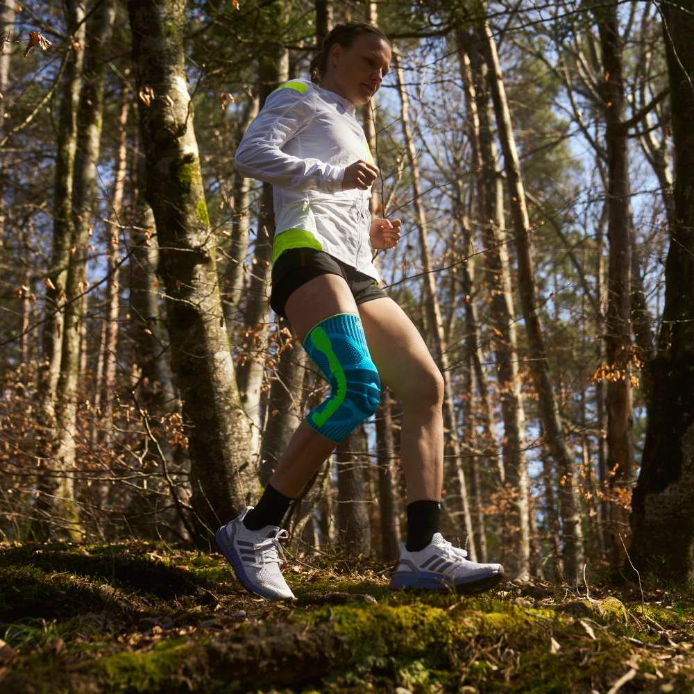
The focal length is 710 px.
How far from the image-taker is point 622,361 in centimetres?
657

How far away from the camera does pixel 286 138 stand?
9.66 ft

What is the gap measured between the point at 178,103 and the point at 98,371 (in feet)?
42.7

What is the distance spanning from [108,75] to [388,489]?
8471 mm

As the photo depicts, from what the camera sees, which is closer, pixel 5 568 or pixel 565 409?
pixel 5 568

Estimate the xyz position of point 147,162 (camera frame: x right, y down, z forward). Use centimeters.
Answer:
(-123, -114, 440)

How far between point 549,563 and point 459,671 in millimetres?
12348

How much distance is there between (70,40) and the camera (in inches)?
253

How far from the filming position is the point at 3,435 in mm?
6594

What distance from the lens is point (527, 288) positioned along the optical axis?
869cm

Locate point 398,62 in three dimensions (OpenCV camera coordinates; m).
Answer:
(0.54, -3.01, 7.55)

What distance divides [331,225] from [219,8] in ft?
17.9

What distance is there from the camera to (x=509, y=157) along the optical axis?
9.31 m

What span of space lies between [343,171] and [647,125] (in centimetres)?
1230

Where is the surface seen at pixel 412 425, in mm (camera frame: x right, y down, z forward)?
(263, 316, 2855)

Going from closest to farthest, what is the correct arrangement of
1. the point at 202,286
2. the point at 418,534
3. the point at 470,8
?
the point at 418,534, the point at 202,286, the point at 470,8

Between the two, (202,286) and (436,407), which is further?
(202,286)

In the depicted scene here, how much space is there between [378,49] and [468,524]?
11.9 meters

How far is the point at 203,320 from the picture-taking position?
4.23 m

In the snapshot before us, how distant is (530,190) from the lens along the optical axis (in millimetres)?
14984

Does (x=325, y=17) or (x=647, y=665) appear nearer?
(x=647, y=665)

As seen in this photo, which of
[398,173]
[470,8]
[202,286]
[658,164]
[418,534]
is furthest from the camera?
[658,164]

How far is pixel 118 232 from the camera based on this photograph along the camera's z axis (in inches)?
216
